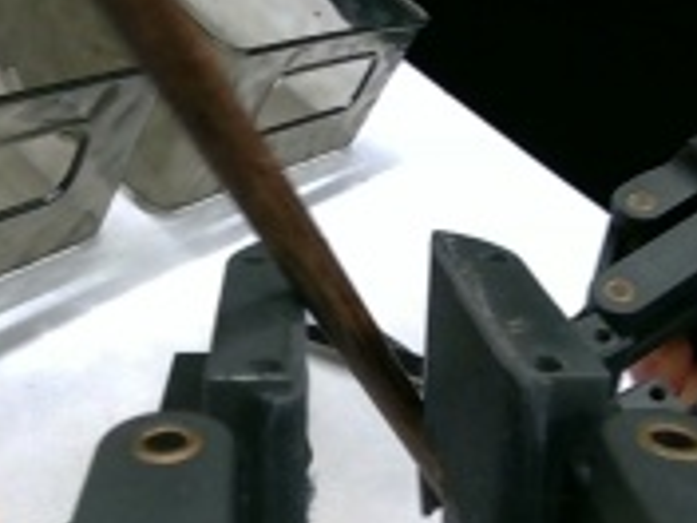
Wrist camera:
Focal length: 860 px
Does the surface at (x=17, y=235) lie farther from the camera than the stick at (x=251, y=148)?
yes
